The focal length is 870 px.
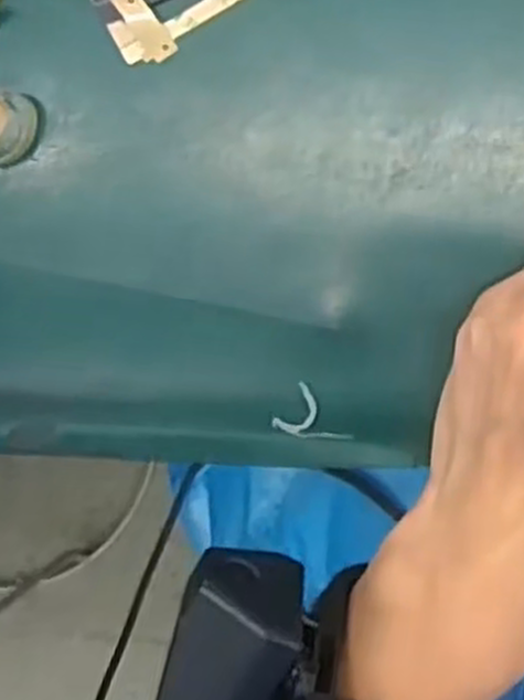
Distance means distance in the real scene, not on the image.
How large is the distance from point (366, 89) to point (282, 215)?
0.156 feet

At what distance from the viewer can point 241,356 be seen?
0.28m

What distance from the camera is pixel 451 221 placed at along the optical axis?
0.26m

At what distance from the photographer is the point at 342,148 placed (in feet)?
0.87

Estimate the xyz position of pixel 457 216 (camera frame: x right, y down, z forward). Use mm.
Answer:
(60, -41, 261)

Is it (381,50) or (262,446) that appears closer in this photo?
(381,50)

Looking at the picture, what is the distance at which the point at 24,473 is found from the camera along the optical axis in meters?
1.11

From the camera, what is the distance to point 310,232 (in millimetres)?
271

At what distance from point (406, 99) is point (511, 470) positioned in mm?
114

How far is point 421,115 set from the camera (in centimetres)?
25.9

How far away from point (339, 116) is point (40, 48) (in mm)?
100

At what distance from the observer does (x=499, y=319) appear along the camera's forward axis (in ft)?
0.77

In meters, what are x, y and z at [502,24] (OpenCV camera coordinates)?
(0.074, -0.100, 0.249)

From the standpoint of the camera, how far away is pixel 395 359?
0.27 metres

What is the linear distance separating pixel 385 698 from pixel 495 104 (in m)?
0.17

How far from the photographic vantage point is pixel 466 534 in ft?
0.80

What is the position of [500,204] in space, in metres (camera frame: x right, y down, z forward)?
(0.073, -0.044, 0.257)

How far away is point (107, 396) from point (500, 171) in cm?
14.3

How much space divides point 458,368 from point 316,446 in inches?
2.23
